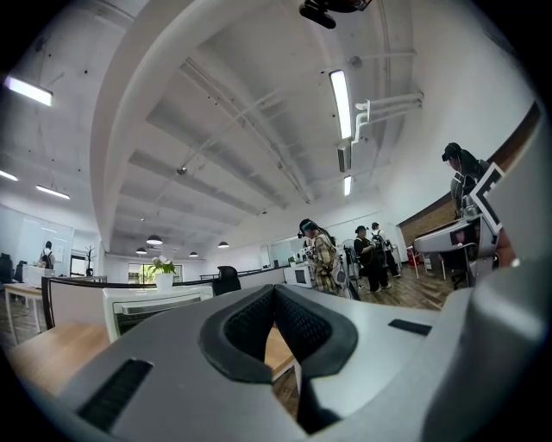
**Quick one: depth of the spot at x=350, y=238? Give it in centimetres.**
432.0

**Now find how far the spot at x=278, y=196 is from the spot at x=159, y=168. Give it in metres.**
3.905

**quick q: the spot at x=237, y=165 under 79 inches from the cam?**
No

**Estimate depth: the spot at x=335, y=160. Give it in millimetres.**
3106

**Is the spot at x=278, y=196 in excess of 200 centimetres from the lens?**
Yes

